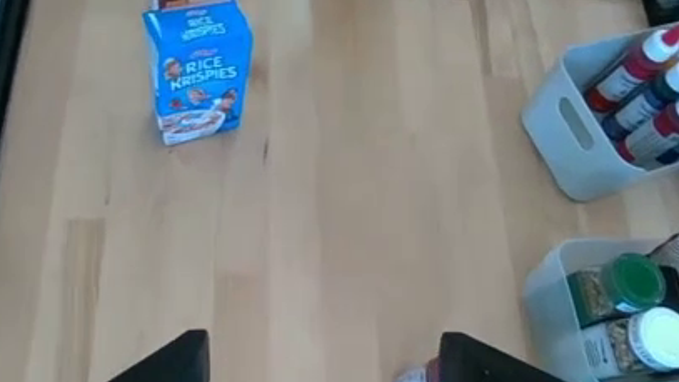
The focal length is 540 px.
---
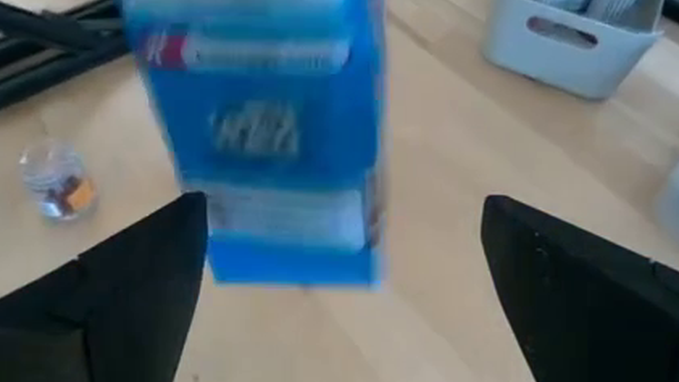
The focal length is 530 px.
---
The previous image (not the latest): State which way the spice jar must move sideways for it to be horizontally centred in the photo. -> left
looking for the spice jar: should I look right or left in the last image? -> left
